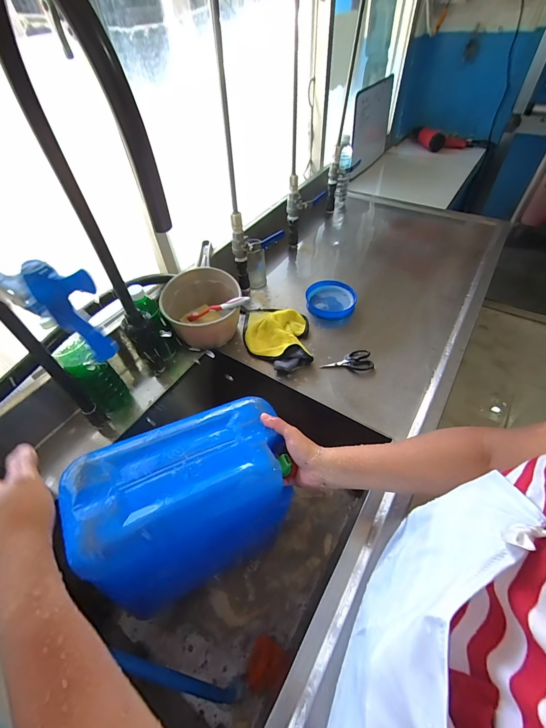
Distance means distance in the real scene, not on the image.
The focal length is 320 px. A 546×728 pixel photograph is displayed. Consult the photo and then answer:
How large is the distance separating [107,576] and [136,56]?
0.801 metres

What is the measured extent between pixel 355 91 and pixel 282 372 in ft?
3.488

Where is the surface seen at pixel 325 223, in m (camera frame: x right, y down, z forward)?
(0.185, -0.491, 1.107)

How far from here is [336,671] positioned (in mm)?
369

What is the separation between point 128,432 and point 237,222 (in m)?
0.482

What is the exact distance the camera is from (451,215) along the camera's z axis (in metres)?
1.019

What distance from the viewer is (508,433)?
36.1 centimetres

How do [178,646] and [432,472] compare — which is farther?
[178,646]

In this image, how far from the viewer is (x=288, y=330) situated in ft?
2.297

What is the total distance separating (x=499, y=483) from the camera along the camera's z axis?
25.2cm

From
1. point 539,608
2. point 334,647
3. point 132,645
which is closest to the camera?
point 539,608

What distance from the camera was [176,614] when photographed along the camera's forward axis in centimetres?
67.0

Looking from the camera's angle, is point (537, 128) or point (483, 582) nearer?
point (483, 582)

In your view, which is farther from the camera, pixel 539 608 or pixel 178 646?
pixel 178 646

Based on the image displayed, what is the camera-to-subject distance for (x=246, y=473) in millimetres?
440

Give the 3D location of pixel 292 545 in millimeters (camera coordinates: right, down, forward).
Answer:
(46, 436, 758)

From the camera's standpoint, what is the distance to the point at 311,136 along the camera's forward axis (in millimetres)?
1074

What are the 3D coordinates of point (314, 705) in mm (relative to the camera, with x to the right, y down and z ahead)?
(46, 380, 352)

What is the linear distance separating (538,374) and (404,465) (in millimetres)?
1570

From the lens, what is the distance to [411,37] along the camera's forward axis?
3.917ft

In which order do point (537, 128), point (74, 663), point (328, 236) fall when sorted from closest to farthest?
point (74, 663), point (328, 236), point (537, 128)

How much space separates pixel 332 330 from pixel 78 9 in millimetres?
617

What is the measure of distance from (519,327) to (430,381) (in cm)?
159.5
